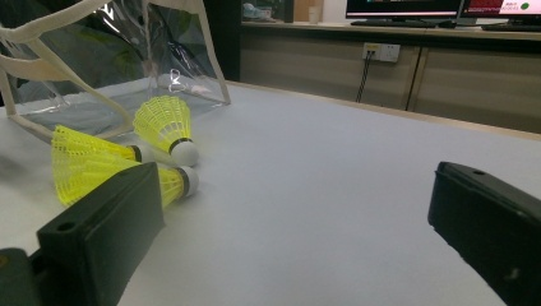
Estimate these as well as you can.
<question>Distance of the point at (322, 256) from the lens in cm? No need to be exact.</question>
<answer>around 18 centimetres</answer>
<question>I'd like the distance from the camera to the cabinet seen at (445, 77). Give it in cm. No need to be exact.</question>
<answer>around 130 centimetres</answer>
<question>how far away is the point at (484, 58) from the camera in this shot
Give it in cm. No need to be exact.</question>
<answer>around 120 centimetres</answer>
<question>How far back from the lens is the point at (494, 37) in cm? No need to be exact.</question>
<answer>around 115 centimetres</answer>
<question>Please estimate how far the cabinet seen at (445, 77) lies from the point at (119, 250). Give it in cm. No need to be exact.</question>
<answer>around 156 centimetres</answer>
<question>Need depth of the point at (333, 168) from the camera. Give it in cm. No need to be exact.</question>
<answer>around 29 centimetres</answer>
